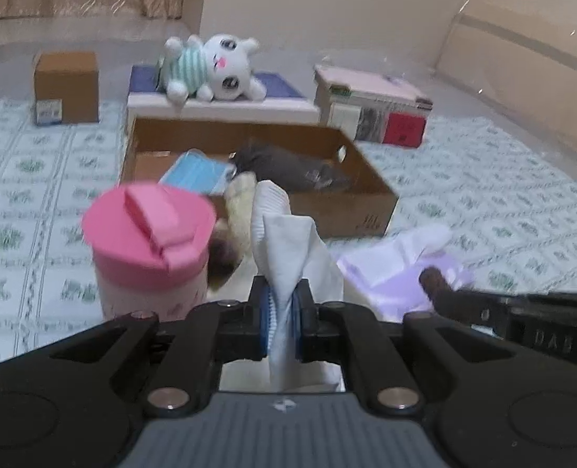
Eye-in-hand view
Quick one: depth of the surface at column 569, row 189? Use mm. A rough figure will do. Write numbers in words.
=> eight hundred thirty-nine millimetres
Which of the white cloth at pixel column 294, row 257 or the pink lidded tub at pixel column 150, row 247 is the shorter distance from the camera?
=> the white cloth
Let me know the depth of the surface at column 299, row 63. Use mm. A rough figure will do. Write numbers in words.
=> one thousand two hundred sixty-four millimetres
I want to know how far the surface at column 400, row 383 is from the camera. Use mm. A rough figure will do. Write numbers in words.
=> sixty-seven millimetres
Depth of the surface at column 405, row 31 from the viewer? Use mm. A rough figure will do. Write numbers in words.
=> one thousand six hundred thirty-five millimetres
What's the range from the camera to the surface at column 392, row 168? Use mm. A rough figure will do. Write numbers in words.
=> six hundred ninety-one millimetres
